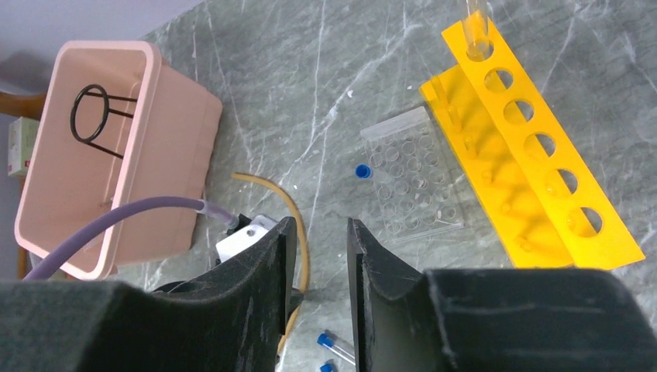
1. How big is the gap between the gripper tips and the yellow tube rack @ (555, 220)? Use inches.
7.7 inches
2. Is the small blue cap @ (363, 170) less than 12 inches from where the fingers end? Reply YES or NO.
YES
